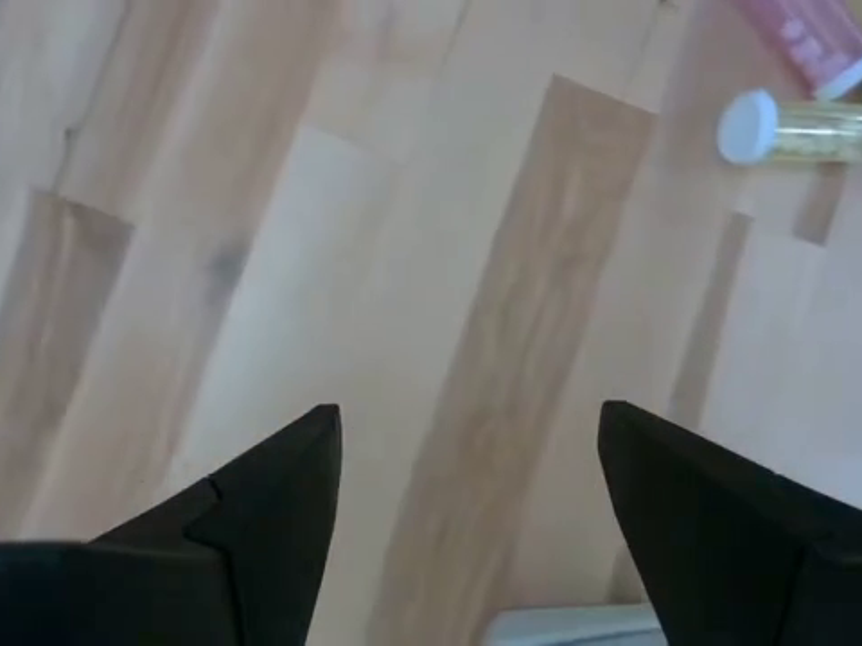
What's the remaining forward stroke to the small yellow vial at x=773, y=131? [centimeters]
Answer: 13.4cm
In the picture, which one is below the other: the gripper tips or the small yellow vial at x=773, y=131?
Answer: the gripper tips
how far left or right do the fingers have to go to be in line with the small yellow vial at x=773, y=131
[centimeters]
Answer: 12.4cm to the right
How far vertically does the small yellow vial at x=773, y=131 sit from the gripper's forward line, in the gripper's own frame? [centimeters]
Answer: 5.1cm up
